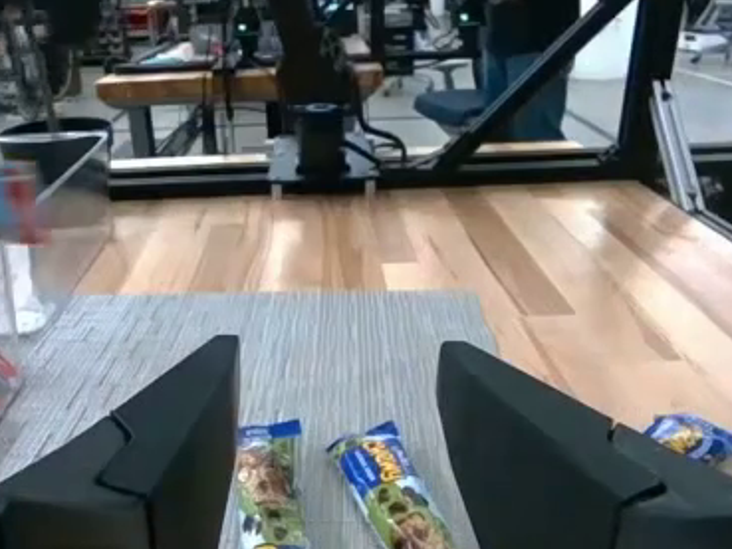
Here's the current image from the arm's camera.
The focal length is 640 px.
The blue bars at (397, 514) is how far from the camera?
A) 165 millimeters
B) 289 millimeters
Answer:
B
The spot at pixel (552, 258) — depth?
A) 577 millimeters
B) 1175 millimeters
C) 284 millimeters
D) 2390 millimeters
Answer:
A
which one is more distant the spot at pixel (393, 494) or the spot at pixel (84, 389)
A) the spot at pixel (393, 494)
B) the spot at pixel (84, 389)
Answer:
B
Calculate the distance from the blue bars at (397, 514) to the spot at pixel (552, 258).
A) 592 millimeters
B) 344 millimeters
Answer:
B
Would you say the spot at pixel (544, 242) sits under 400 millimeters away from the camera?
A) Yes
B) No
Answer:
B
